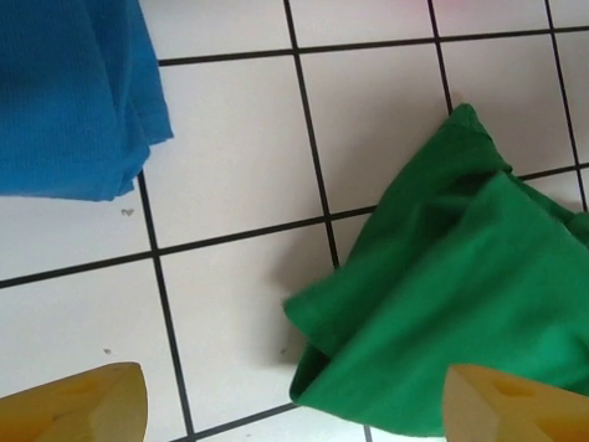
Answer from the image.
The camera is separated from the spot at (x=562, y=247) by 0.226 m.
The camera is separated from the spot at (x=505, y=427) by 0.071 m.
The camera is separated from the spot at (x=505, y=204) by 0.241 m.
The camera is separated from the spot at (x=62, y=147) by 0.192 m.
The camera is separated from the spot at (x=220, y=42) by 0.272 m.
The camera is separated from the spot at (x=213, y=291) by 0.267 m.
